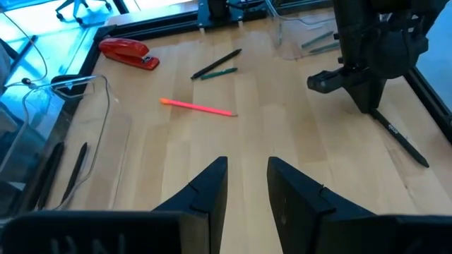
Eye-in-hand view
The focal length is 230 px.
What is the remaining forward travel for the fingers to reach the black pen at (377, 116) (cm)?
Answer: Around 28.8 cm forward.
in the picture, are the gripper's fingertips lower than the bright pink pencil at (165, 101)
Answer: Yes.
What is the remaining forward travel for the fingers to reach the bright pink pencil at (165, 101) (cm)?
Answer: Around 40.0 cm forward.
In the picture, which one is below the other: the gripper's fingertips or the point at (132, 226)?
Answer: In the picture, the point at (132, 226) is below the gripper's fingertips.
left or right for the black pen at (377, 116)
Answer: Hmm, right.
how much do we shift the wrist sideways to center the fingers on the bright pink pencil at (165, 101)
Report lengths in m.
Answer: 0.150 m to the left, roughly.
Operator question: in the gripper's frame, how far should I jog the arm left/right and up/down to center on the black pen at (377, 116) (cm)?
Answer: Move the gripper 25.2 cm to the right and 5.9 cm down.
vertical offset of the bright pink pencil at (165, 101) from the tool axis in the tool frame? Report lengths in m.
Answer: Move the gripper 0.059 m down.
